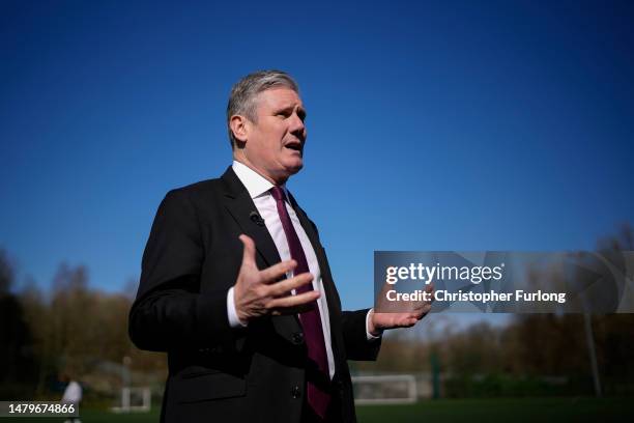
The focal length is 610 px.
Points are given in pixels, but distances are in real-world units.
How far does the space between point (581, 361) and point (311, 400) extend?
46868mm

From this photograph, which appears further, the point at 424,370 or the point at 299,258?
the point at 424,370

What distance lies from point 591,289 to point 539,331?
52251 millimetres

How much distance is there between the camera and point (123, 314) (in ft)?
173

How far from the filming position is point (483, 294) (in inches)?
121

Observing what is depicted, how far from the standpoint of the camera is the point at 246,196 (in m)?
2.76

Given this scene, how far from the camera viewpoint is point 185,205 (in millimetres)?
2588

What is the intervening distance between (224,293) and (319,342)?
0.55 m

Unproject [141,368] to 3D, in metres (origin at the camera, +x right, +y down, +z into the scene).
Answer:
(-15.33, 13.70, 53.44)

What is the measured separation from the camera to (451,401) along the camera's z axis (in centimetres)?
3994

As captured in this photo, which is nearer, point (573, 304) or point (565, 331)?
point (573, 304)

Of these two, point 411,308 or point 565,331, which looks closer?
point 411,308

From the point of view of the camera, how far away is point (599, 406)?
2478 cm

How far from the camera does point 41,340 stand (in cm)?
4944

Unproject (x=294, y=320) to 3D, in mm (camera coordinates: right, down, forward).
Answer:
(-90, 441, 2473)

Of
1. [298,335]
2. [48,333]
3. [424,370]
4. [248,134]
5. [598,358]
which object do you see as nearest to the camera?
[298,335]

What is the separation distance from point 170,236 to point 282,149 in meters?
0.75

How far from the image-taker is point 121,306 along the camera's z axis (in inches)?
2154

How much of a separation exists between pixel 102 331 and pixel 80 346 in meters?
2.38

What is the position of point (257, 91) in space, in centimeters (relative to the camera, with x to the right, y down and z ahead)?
(-29, -58, 299)

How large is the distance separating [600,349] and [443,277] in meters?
41.2

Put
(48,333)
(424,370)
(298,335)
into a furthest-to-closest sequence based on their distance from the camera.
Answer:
(424,370), (48,333), (298,335)

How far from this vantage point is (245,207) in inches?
106
